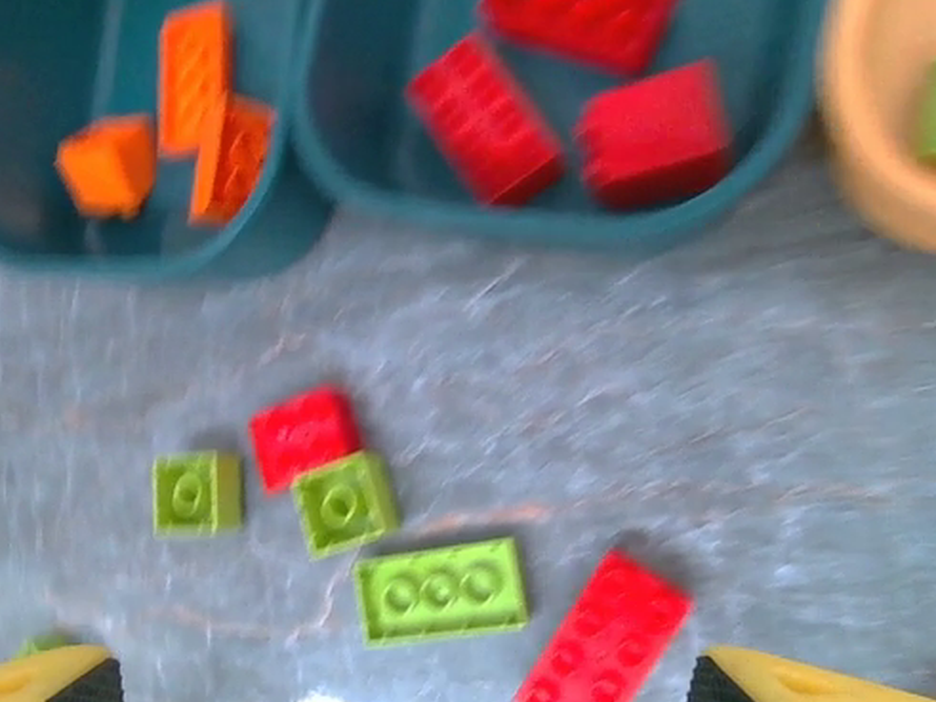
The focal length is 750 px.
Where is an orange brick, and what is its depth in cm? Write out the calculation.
Location: (195, 35)
Edges: (194, 6), (194, 149)
Apparent span = 149 - 6 = 143 px
Actual span ≈ 6.9 cm
Distance from the camera = focal length × actual span / apparent span = 750 × 6.9 / 143 = 36.2 cm
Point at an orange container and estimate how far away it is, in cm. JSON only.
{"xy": [908, 6], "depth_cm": 24.7}
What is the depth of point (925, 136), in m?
0.235
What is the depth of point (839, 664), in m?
0.240
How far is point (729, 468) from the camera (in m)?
0.258
